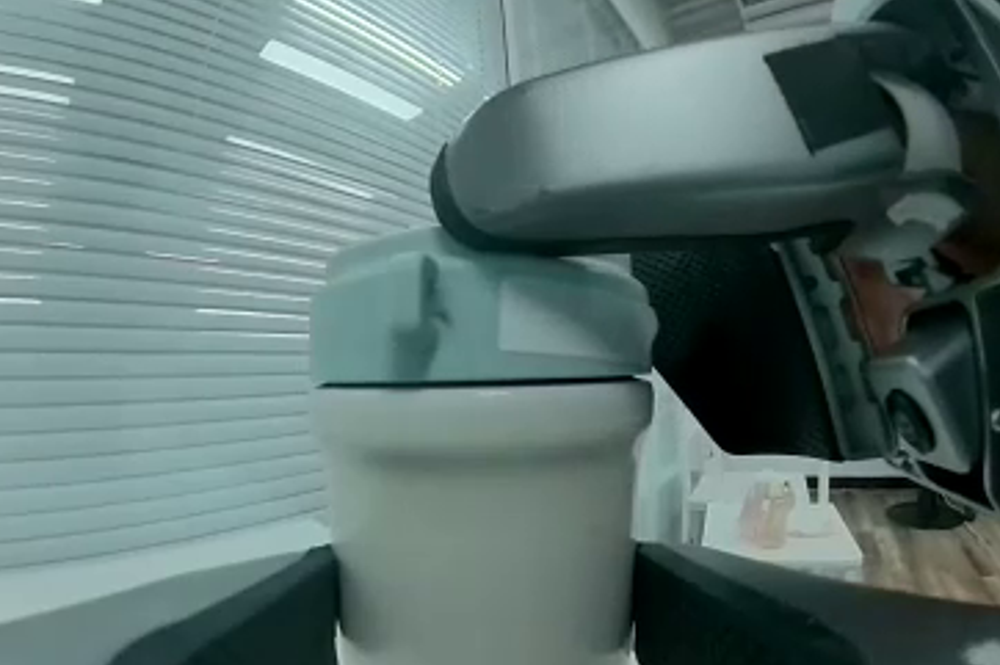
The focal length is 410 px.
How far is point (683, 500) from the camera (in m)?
1.377
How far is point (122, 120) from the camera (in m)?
0.301
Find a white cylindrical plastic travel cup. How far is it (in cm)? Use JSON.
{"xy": [476, 487], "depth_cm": 6.4}
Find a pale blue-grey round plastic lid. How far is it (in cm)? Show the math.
Pixel: (482, 321)
Endpoints: (483, 252), (483, 387)
Span in the image = 387 - 252 = 135 px
Actual span ≈ 2.1 cm
Distance from the camera = focal length * actual span / span in the image = 410 * 2.1 / 135 = 6.4 cm
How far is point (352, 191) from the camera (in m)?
0.514
